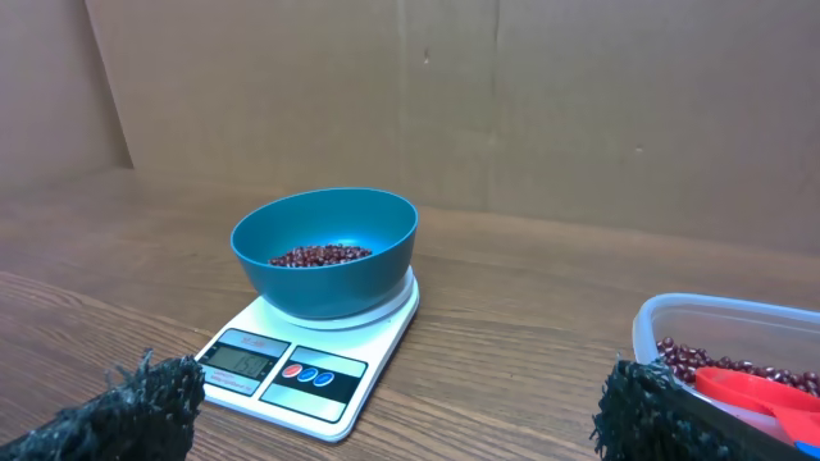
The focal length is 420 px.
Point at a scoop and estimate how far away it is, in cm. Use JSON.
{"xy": [747, 391], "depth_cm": 23.5}
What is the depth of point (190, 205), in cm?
72.1
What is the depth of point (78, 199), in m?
0.773
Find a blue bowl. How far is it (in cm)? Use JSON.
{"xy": [365, 218], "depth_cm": 45.2}
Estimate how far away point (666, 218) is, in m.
0.551
